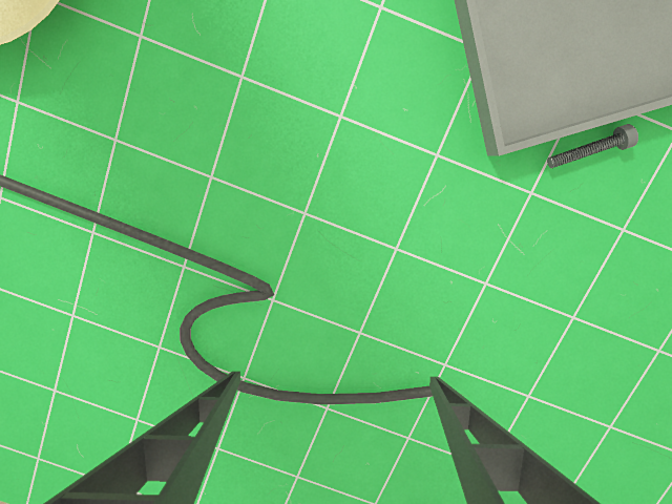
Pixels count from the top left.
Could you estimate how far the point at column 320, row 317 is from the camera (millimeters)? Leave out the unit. 233
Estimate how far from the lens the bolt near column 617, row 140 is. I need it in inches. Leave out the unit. 7.8
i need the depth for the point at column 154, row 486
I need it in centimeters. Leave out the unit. 26.5
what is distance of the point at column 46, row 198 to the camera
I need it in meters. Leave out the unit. 0.217
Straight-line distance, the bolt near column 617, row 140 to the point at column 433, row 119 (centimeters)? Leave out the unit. 8.8
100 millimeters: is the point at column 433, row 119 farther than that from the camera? yes
